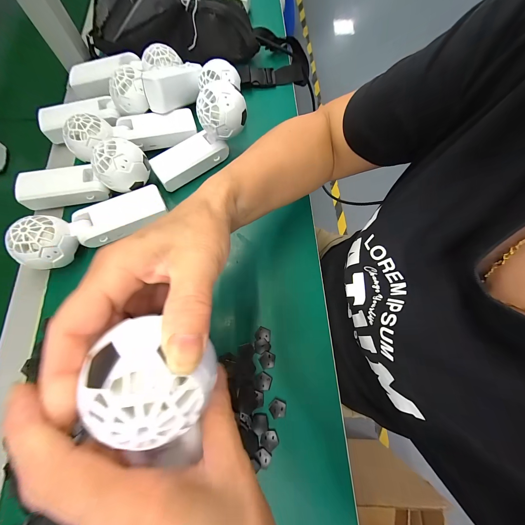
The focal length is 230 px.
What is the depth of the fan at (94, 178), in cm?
29.8
